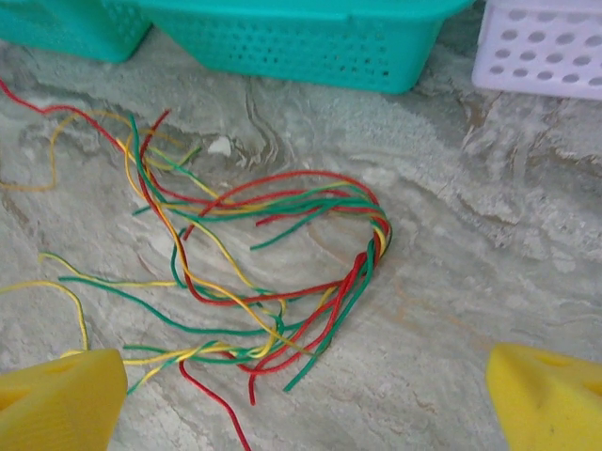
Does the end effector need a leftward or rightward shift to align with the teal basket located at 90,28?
Easy: left.
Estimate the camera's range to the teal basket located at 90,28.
Somewhere near 0.315 metres.
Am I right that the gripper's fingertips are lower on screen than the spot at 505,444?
No.
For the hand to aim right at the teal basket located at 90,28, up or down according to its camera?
Needs to go up.
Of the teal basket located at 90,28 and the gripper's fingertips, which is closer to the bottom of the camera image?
The gripper's fingertips are nearer the bottom of the camera image than the teal basket located at 90,28.
